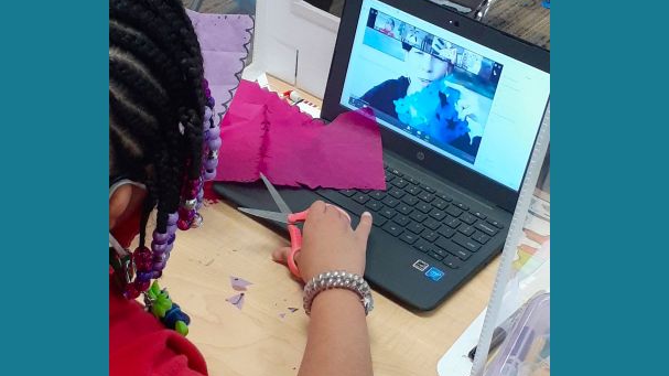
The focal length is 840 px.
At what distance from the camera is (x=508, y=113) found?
3.65 ft

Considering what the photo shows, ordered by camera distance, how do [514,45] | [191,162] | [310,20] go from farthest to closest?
1. [310,20]
2. [514,45]
3. [191,162]

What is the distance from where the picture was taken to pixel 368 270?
3.45 feet

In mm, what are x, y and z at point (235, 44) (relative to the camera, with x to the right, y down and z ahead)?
(-143, -206, 1204)

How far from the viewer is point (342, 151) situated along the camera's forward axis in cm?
123

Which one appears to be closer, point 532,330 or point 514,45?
point 532,330

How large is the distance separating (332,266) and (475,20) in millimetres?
387

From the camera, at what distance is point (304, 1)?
136 centimetres

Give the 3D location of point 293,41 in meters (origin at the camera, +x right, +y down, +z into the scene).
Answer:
(-0.07, -0.25, 1.41)

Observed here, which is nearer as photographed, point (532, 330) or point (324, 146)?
point (532, 330)

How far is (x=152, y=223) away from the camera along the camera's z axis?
2.65 feet

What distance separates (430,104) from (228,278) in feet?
1.25

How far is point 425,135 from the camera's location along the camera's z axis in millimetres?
1210

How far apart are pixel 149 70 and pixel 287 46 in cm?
80

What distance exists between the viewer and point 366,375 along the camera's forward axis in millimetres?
884

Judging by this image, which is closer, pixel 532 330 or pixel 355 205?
pixel 532 330

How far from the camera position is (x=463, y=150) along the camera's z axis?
46.3 inches

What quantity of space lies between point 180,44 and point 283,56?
760 millimetres

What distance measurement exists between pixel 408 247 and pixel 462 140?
0.19 m

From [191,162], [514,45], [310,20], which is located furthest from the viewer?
[310,20]

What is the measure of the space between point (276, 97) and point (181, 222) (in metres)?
0.50

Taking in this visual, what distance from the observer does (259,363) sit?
0.95m

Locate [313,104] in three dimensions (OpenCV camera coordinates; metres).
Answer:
(-0.03, -0.14, 1.39)
